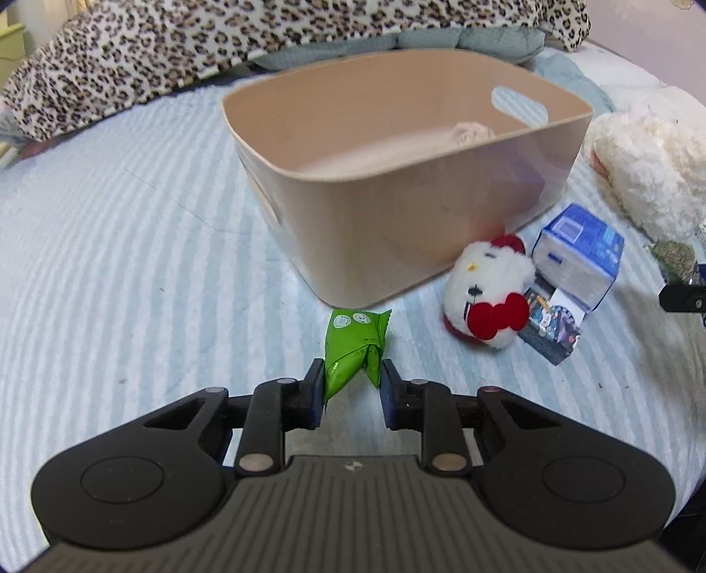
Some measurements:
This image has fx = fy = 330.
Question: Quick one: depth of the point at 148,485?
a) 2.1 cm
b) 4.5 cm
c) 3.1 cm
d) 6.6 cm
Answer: b) 4.5 cm

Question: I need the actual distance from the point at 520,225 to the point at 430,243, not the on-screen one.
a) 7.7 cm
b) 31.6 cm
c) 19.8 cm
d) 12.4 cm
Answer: d) 12.4 cm

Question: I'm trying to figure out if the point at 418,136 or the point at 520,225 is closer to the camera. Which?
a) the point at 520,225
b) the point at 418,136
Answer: a) the point at 520,225

